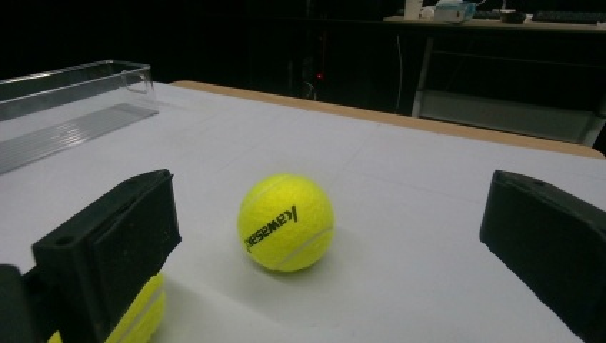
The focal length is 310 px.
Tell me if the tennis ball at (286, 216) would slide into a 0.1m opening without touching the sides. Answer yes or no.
yes

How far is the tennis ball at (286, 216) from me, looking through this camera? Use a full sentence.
Relative to the camera, the tennis ball at (286, 216) sits at a depth of 18.4cm.

